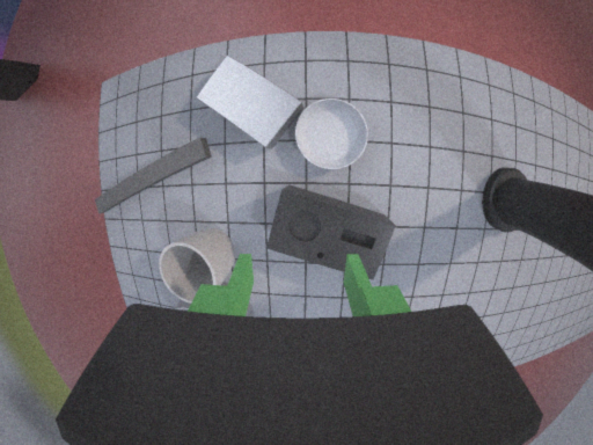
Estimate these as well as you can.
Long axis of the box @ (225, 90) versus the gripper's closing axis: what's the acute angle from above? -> approx. 37°
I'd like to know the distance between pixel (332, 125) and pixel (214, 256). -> approx. 20 centimeters
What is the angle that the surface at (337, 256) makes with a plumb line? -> approx. 90°
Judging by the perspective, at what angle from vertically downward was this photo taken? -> approx. 16°
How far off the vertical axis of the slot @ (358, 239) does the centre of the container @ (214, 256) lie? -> approx. 19 centimeters
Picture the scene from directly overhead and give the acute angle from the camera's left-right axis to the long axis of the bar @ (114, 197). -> approx. 18°
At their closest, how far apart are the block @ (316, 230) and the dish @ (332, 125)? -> approx. 3 centimeters
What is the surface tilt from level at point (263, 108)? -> approx. 0°
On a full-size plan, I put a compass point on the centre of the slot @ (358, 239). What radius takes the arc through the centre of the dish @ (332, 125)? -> approx. 11 centimeters
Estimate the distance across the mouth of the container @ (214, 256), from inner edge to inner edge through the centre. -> approx. 7 centimeters
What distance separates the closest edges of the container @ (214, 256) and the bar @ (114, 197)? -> approx. 8 centimeters
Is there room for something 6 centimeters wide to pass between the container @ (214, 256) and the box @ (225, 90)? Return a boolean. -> true
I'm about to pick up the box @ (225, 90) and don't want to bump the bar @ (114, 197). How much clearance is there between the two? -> approx. 4 centimeters
